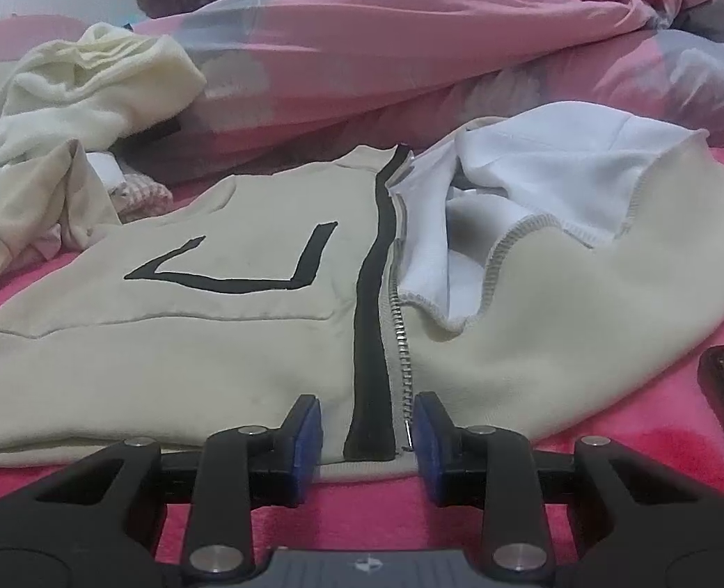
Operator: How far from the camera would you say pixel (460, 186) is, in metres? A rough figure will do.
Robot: Around 0.37 m.
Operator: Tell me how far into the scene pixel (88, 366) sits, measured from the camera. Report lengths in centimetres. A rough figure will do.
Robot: Around 21 cm.
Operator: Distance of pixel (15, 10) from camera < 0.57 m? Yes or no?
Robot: No.
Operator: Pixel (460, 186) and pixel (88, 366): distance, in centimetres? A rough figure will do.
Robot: Around 28 cm.
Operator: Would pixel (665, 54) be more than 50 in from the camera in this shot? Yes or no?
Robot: No.
